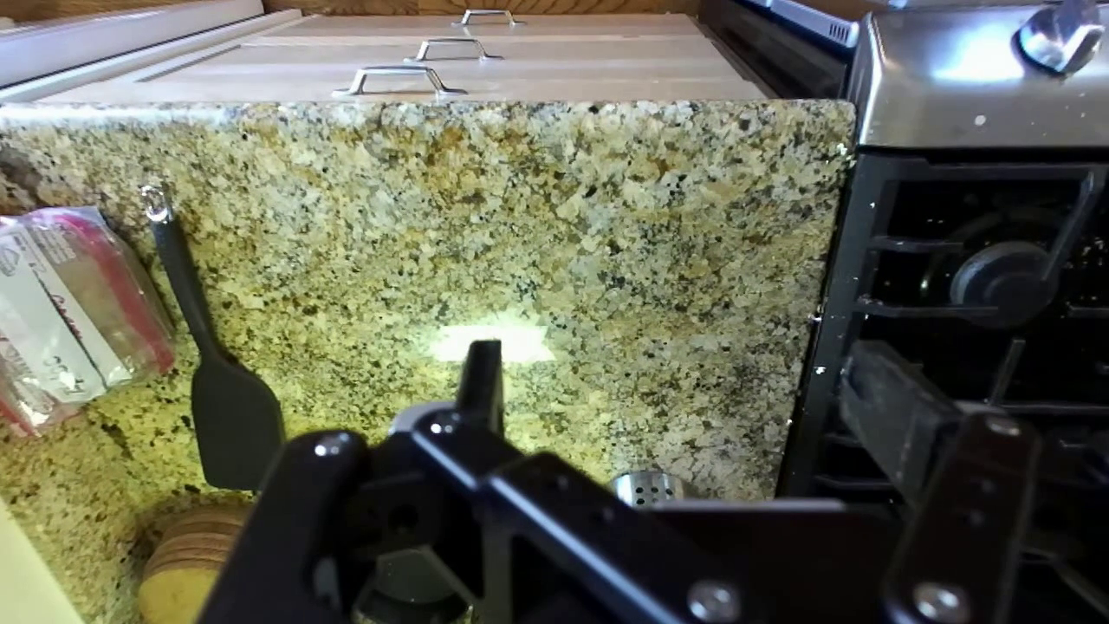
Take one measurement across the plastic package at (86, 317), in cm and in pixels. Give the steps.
True size ≈ 17.7 cm
Endpoints: (86, 207), (86, 401)
Size in the image = 401 - 207 = 194 px
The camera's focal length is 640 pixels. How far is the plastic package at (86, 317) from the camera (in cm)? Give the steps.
Depth = focal length * true size / size in the image = 640 * 17.7 / 194 = 58.4 cm
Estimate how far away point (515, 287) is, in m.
0.583
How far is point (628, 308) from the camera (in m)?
0.590
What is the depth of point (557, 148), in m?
0.514
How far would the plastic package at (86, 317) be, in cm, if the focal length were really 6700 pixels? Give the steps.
Depth = focal length * true size / size in the image = 6700 * 17.7 / 194 = 611.3 cm
